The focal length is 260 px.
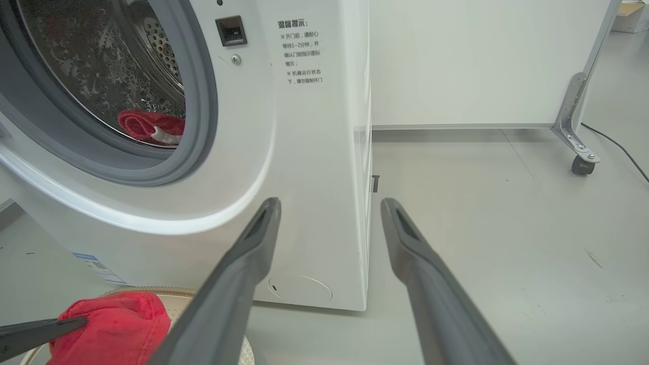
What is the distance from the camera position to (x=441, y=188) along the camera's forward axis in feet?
2.198

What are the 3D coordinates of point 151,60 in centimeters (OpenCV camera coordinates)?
(-38.7, -27.3, 55.4)

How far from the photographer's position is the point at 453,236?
0.548m

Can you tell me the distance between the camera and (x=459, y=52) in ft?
2.172

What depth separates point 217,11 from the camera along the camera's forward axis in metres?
0.186

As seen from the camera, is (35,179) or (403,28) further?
(403,28)

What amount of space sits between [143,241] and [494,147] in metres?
0.912

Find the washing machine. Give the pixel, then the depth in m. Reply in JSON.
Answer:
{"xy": [310, 151], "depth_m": 0.232}

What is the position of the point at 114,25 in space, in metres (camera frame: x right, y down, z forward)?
(-0.415, -0.312, 0.478)

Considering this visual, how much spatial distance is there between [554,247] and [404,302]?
33.0cm

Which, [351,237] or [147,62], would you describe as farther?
[147,62]

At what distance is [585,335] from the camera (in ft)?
1.221

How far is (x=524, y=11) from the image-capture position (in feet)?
1.902

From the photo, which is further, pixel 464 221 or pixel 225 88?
pixel 464 221

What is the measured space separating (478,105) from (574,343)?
1.970 ft

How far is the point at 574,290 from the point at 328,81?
1.819ft

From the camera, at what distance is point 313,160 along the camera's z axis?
0.238 meters

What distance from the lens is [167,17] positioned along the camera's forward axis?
0.189 meters
